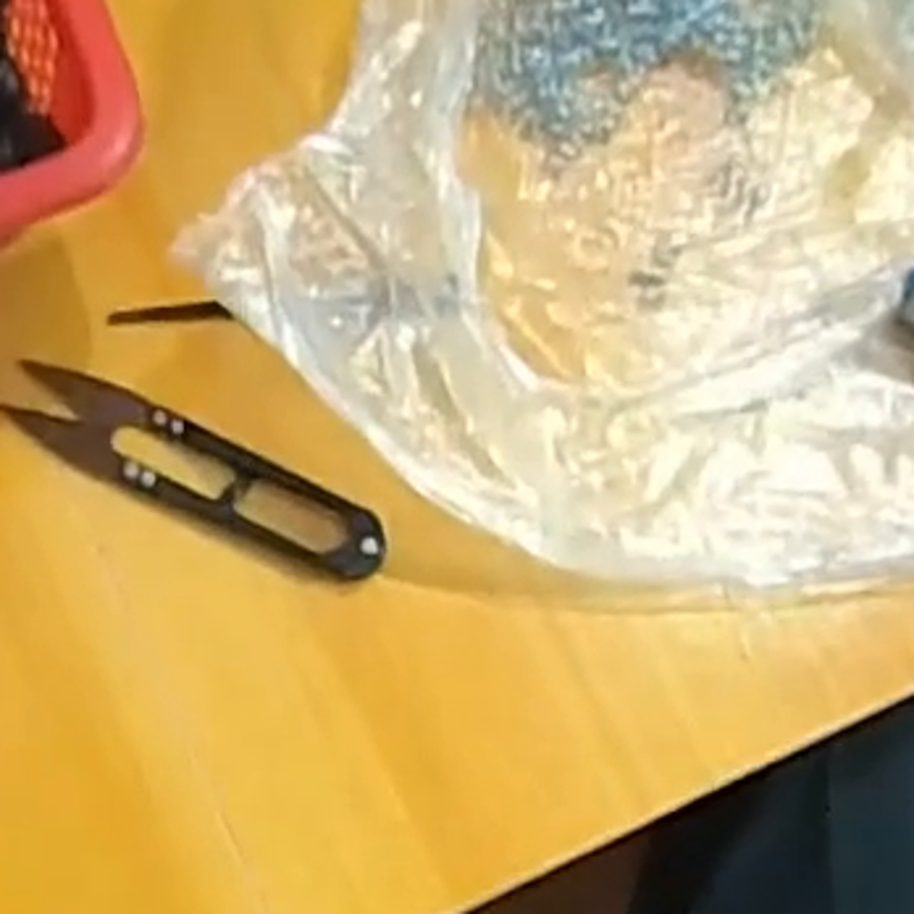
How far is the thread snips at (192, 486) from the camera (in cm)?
38.4
